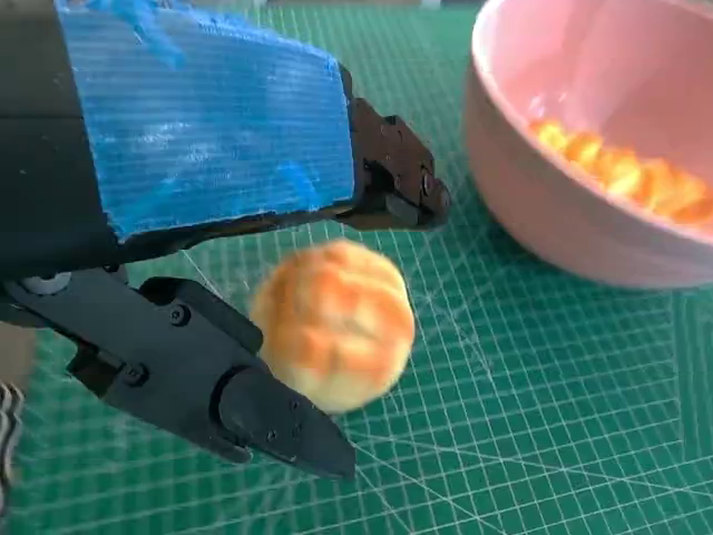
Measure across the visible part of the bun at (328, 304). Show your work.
Actual span ≈ 5.7 cm
Edge pixels: (312, 245), (357, 407)
Span in the image = √((357 - 312)² + (407 - 245)²) = 168 px
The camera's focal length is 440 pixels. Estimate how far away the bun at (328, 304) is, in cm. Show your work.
Distance = focal length · actual span / span in the image = 440 · 5.7 / 168 = 14.9 cm
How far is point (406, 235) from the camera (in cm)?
23.2
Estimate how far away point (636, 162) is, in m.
0.23
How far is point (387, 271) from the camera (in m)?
0.15
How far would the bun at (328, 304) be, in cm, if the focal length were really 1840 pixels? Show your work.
Distance = focal length · actual span / span in the image = 1840 · 5.7 / 168 = 62.4 cm
